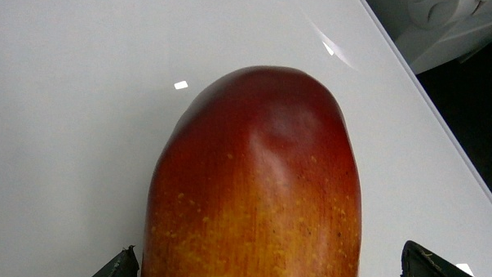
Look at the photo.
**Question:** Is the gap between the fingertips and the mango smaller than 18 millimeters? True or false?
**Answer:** False

